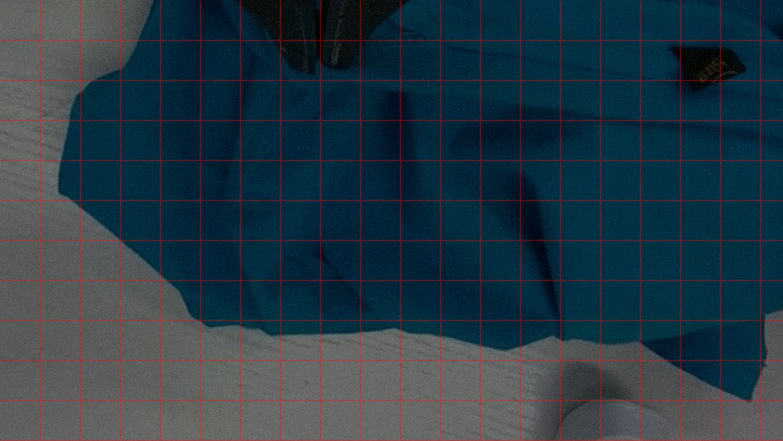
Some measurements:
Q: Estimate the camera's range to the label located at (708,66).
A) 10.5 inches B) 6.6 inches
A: B)
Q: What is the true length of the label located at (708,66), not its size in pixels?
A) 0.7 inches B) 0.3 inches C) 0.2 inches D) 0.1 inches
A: A)
